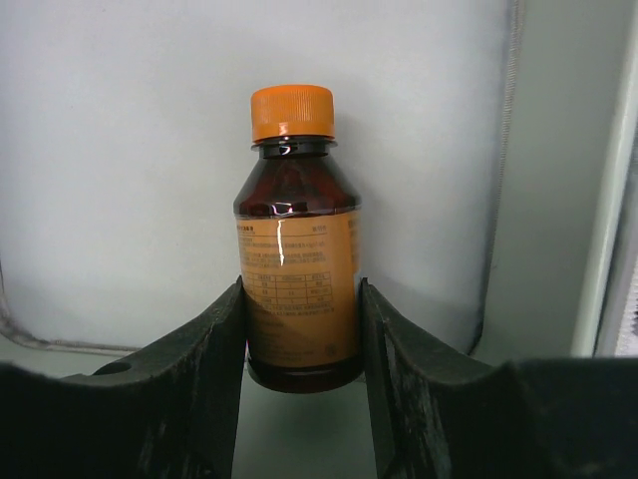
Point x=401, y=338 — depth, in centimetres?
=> 9.1
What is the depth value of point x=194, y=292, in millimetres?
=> 187
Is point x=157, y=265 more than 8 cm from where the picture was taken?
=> Yep.
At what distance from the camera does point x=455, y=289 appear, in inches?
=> 6.7
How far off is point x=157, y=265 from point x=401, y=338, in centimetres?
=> 13.6
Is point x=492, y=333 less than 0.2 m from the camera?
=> Yep.
